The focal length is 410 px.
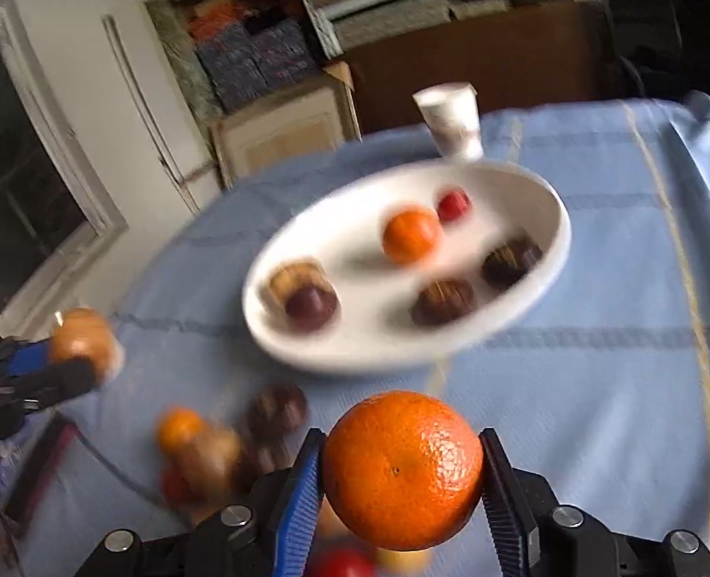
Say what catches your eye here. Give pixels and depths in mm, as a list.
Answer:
- tangerine (403, 468): 91 mm
- plate (547, 216): 267 mm

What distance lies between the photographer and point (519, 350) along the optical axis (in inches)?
8.66

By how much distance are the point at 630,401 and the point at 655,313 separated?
69 millimetres

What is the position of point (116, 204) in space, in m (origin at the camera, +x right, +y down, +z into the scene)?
(-0.878, -0.326, 1.291)

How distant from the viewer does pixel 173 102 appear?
4.698 feet

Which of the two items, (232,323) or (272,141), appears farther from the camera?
(272,141)

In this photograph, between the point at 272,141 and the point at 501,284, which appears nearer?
the point at 501,284

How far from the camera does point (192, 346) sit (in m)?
0.369

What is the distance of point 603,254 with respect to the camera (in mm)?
253

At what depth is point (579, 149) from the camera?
0.392 m

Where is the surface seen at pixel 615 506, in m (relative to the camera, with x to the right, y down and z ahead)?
(0.111, 0.092, 0.130)

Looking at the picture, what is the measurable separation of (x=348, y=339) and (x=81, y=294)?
1.297 meters

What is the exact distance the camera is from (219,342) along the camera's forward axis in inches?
13.95

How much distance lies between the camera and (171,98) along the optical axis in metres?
1.420

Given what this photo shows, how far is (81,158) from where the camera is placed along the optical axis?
1.171 m

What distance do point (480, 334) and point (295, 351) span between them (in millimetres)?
115

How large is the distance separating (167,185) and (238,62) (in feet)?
1.892

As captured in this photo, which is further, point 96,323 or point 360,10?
point 360,10
